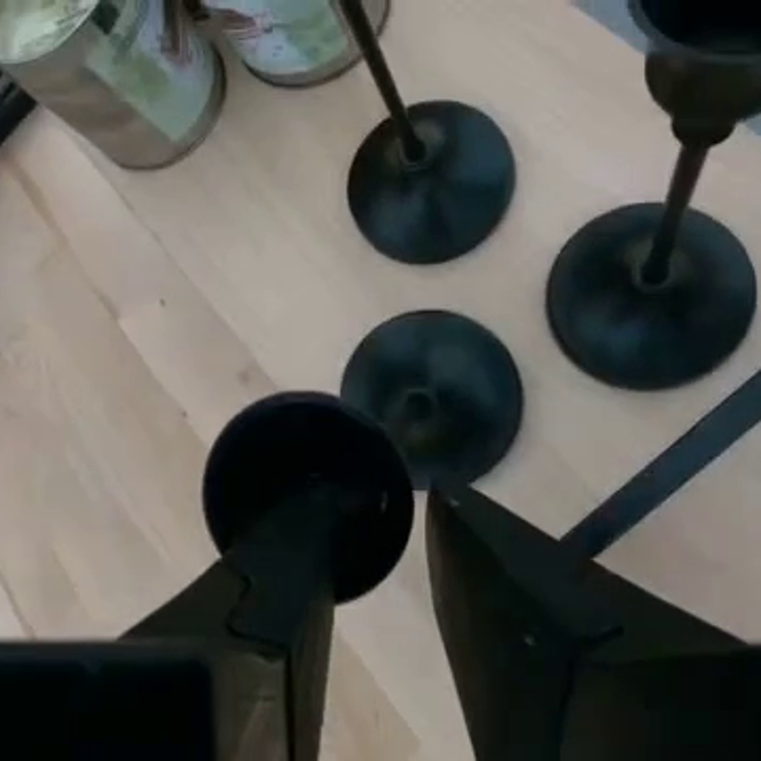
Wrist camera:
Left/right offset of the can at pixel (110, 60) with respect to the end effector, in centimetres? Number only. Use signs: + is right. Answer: -9.0
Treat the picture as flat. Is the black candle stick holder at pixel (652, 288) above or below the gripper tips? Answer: above
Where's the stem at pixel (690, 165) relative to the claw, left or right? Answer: right
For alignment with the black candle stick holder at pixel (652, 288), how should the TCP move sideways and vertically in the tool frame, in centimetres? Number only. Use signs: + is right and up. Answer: (10.4, 0.5)
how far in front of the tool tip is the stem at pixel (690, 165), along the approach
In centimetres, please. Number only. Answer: 6.5
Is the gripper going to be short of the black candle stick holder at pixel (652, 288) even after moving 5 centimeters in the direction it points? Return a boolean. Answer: true
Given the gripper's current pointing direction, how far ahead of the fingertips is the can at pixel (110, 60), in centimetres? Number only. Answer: 19.7
